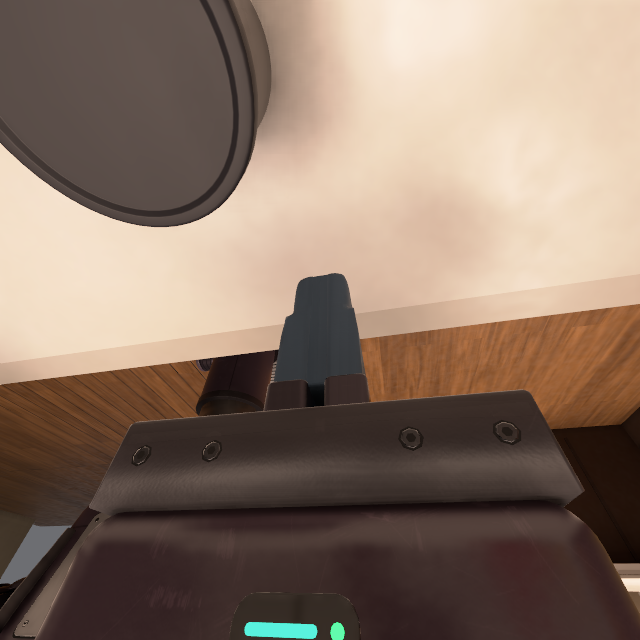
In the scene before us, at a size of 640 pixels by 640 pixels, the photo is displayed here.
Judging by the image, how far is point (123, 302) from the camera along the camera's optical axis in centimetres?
27.5

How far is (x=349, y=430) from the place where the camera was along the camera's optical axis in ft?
0.205

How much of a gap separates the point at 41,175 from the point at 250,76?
0.289 ft

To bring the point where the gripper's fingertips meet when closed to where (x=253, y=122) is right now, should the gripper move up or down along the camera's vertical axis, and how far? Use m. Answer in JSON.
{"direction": "up", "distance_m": 0.061}

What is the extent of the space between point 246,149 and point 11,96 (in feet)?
0.247

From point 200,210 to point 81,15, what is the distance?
0.189 feet

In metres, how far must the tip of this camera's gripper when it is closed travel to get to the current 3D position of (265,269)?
0.131

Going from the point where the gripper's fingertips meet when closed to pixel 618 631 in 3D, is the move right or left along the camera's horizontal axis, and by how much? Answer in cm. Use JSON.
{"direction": "right", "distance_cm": 3.3}

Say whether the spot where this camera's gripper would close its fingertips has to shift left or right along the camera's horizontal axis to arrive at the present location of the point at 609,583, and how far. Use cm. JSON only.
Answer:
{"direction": "right", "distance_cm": 3.5}

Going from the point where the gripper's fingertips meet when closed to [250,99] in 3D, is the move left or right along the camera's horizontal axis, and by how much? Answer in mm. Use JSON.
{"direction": "left", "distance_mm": 26}

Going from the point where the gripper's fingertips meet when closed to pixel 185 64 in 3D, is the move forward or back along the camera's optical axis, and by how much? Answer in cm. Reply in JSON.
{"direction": "back", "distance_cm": 4.2}

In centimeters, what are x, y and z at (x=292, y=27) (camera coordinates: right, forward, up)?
(-1.4, 14.5, 14.5)

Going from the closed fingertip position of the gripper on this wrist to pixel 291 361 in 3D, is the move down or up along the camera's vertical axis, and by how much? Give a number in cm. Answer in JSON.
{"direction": "down", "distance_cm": 1.7}

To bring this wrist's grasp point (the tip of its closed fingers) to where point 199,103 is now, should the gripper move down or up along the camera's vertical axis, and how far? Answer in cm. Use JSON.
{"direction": "up", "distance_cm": 6.5}

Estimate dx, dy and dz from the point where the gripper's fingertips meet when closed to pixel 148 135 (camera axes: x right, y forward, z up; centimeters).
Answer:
(-6.4, -2.9, 5.9)

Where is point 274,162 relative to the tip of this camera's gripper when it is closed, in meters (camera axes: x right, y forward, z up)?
(-0.033, 0.057, 0.096)

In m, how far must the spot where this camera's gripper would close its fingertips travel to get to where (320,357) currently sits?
0.047

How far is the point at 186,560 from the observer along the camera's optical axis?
5.1 cm

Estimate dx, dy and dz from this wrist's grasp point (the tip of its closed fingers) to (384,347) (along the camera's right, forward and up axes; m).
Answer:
(0.384, 1.636, -0.170)

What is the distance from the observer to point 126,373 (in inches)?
78.77
